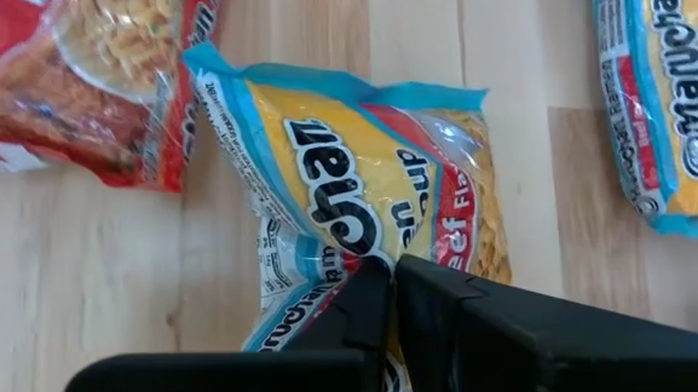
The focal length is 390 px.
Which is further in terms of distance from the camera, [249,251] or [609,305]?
[609,305]

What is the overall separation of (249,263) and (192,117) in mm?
57

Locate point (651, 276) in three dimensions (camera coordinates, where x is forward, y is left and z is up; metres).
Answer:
(0.184, -0.145, -0.039)

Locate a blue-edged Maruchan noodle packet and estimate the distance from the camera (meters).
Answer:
(360, 153), 0.102 meters

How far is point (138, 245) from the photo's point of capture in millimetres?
145

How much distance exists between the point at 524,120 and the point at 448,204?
0.10 metres

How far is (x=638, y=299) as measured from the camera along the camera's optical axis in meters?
0.18

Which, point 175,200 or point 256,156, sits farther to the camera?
point 175,200

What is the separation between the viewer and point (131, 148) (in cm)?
12.4

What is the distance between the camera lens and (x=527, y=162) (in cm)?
18.2

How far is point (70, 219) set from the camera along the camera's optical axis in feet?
0.47

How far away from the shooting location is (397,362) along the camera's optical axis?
0.09 m

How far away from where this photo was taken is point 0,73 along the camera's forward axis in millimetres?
118

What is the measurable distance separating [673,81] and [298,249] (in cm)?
17.6

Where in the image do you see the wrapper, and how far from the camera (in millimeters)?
[354,256], 97 millimeters

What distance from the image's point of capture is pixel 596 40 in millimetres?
200

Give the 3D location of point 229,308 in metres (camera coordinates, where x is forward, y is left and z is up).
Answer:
(0.148, 0.045, -0.043)

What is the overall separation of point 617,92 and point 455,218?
0.12 m

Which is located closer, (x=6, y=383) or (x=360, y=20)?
(x=6, y=383)
